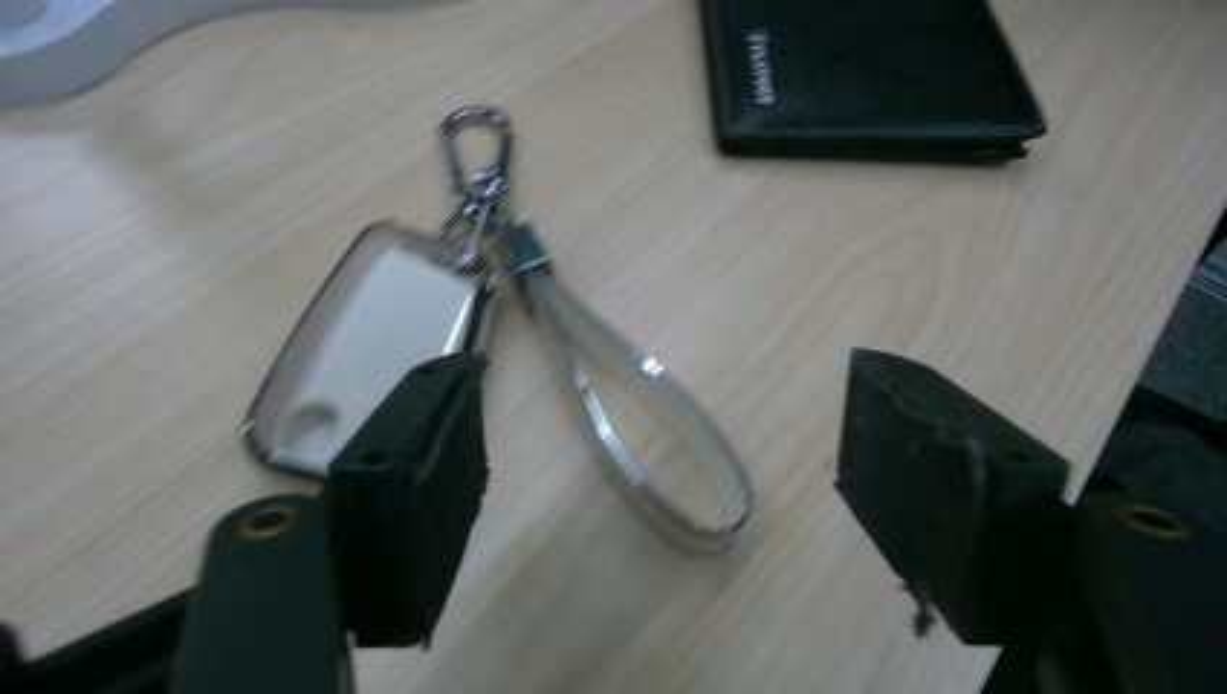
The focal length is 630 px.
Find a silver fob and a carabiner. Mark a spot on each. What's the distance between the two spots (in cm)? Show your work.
Silver fob: pixel (371, 339), depth ≈ 14.1 cm
Carabiner: pixel (473, 137), depth ≈ 19.4 cm
Offset in the image plane ≈ 6.4 cm
Depth offset = 19.4 - 14.1 = 5.3 cm
Straight-line distance = sqrt(offset in the image plane^2 + depth offset^2) = sqrt(6.4^2 + 5.3^2) = 8.3 cm
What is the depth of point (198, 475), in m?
0.136
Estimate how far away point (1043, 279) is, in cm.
17.9
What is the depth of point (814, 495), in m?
0.142
